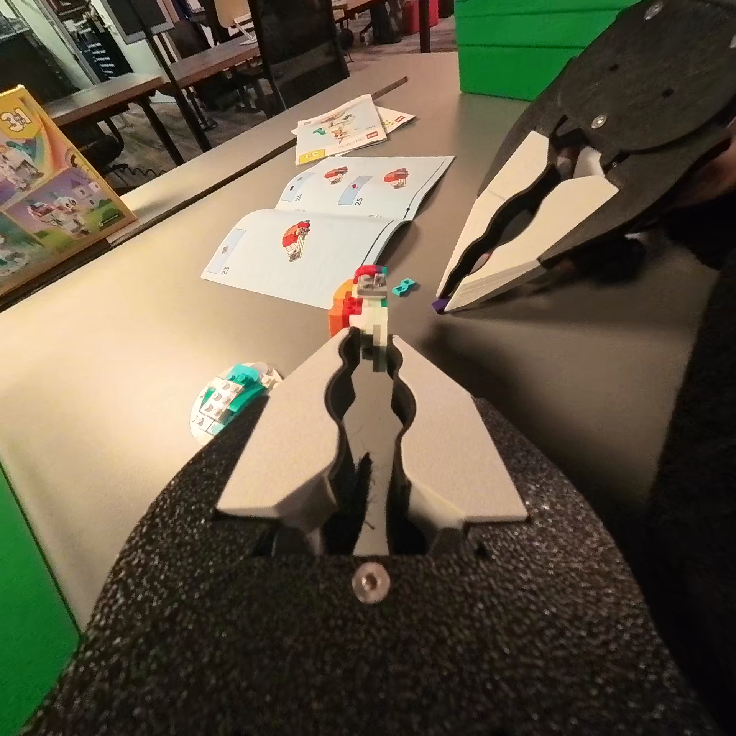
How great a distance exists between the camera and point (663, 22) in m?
0.129

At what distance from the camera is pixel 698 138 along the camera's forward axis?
121mm

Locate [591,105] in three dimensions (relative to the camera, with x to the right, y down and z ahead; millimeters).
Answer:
(106, -124, 146)

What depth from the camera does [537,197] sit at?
0.175 m

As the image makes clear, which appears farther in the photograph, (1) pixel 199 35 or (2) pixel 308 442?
(1) pixel 199 35

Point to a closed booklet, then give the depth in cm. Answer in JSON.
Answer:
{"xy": [342, 131], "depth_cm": 45.1}

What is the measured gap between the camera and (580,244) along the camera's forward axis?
148mm

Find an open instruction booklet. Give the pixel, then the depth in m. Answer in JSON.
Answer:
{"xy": [318, 235], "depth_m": 0.281}

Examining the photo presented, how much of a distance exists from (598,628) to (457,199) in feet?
1.053

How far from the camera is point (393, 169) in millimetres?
349

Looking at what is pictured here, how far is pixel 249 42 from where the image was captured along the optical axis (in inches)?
73.94

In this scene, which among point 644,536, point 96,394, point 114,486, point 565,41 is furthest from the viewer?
point 565,41

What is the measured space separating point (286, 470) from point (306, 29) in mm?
2370

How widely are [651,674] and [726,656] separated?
0.365 feet

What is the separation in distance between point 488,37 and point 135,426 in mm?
567

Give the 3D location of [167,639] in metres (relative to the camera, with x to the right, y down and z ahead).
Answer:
(-0.028, 0.038, 0.043)

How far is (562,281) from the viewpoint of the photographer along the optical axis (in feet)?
0.691

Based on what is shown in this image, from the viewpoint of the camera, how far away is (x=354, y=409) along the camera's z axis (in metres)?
0.186

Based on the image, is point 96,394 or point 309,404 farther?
point 96,394
